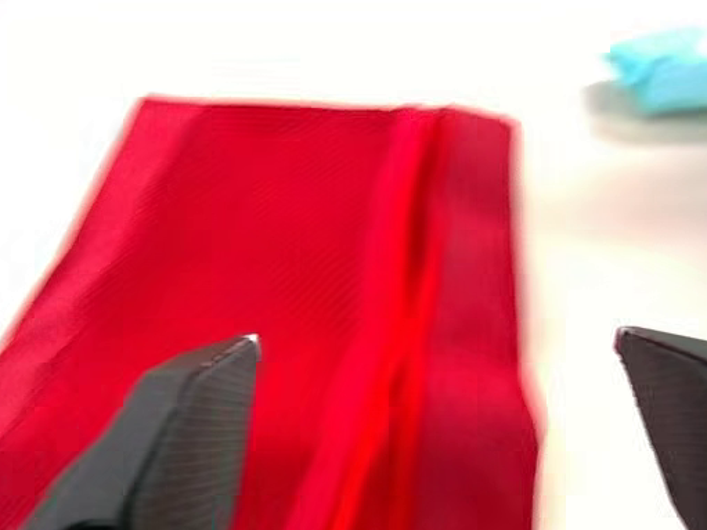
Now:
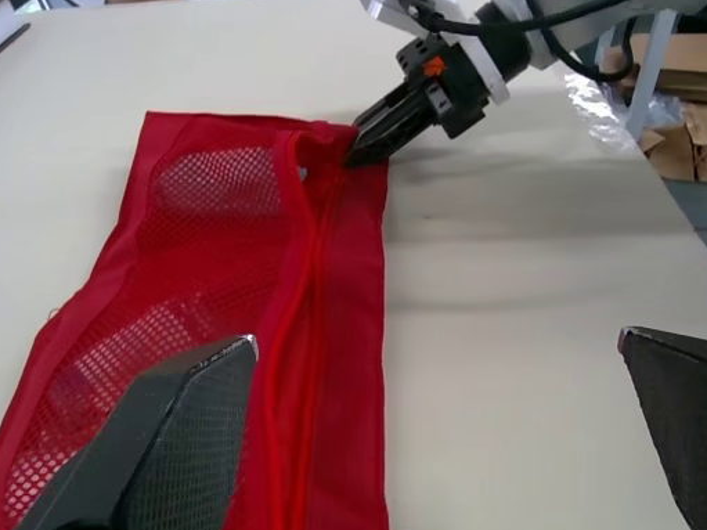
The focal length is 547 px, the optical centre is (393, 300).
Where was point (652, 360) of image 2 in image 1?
on the gripper
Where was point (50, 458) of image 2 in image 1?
hidden
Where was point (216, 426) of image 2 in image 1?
on the gripper
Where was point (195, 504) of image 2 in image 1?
on the gripper
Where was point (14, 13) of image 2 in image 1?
out of view
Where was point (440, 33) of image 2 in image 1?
out of view
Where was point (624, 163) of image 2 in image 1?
out of view
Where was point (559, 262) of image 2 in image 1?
out of view
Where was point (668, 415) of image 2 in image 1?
on the gripper
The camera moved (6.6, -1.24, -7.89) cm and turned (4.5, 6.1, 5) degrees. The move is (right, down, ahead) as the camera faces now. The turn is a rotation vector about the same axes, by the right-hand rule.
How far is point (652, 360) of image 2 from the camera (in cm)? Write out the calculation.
Same point in image 1: it moves with the camera, so can't triangulate
Estimated depth ~ 9.4 cm
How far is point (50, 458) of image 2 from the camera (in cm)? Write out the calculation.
Same point in image 1: hidden, so can't triangulate
Estimated depth ~ 21.6 cm
